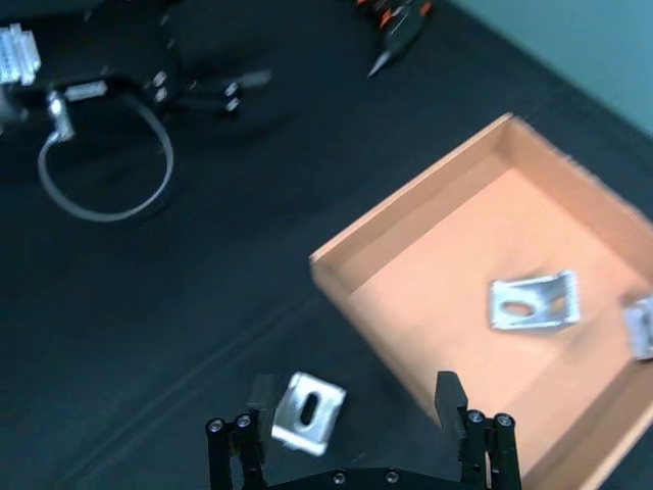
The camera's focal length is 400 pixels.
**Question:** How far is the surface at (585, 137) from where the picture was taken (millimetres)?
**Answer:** 361

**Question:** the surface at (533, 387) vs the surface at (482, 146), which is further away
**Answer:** surface at (482, 146)

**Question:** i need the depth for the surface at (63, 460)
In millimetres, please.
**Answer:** 245

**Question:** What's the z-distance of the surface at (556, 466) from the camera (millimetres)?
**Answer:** 243

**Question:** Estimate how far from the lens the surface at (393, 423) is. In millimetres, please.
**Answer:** 258

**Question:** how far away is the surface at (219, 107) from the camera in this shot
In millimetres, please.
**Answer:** 250

